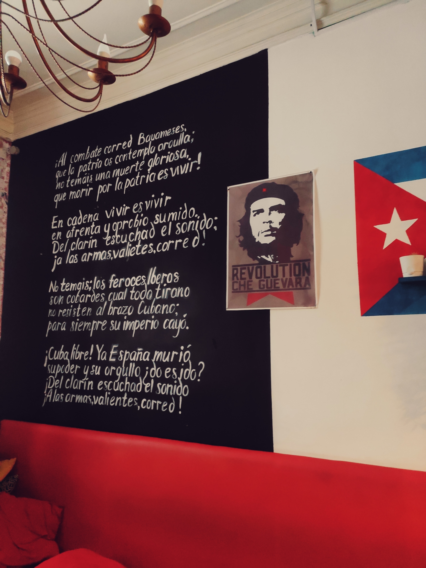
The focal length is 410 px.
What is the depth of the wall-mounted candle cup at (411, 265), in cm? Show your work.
Opposite edges: (399, 258), (424, 258)
Real size ≈ 9.0 cm
Size in the image = 424 − 399 = 25 px
Distance = focal length × real size ÷ size in the image = 410 × 9.0 ÷ 25 = 147.6 cm
